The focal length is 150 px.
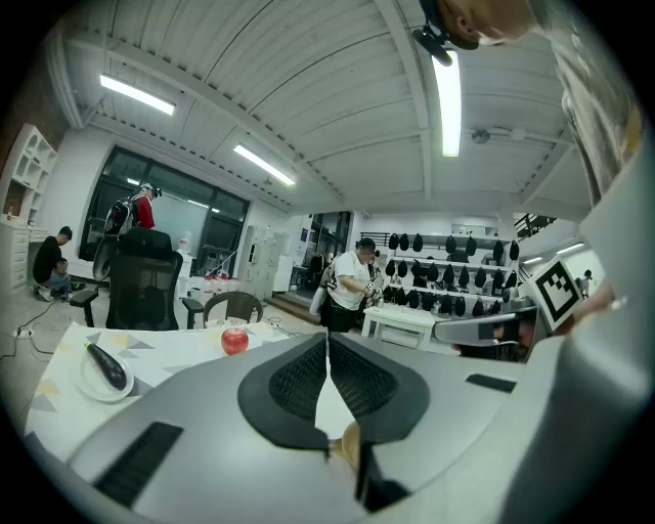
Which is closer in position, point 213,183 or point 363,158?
point 363,158

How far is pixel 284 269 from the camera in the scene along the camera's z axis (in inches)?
166.89

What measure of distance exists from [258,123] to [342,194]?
2359mm

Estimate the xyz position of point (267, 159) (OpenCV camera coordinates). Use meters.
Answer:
(-1.084, -1.870, 2.500)

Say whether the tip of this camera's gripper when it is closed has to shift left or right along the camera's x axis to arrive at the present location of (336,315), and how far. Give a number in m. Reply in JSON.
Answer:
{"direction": "right", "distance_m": 0.116}

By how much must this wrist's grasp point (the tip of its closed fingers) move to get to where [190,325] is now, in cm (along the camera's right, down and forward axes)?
(-77.4, 33.0, 56.2)

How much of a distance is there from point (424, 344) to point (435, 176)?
8.797 ft

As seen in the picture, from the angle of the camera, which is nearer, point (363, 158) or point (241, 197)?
point (363, 158)

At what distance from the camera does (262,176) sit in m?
3.13

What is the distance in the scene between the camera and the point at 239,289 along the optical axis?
3.35 meters

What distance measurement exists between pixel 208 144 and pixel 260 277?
10.059ft

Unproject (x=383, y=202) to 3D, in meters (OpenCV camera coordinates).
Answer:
(1.272, -1.253, 3.175)

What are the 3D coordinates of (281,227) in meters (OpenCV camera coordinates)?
(-1.351, -0.966, 4.635)

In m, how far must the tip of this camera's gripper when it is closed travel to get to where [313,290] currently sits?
5.72

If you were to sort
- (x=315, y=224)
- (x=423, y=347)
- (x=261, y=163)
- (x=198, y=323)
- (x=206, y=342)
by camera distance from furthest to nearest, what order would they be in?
(x=315, y=224) → (x=261, y=163) → (x=198, y=323) → (x=423, y=347) → (x=206, y=342)

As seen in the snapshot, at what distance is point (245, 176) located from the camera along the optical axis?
316.5 cm

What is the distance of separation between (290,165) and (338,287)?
2432mm

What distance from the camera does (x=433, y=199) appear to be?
2.61 m

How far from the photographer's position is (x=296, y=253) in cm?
522.9

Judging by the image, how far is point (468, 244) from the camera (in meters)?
1.74

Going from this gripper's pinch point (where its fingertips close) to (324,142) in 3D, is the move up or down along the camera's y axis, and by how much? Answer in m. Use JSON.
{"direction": "up", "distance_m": 1.798}

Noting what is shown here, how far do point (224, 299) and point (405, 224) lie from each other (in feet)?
27.10

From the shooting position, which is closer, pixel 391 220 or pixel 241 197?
pixel 241 197

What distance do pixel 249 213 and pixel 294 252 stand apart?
1963 millimetres

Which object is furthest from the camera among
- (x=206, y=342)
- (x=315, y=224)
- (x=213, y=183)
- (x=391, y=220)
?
(x=391, y=220)

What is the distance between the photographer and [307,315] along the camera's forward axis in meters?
3.02

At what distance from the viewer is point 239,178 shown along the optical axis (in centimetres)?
324.0
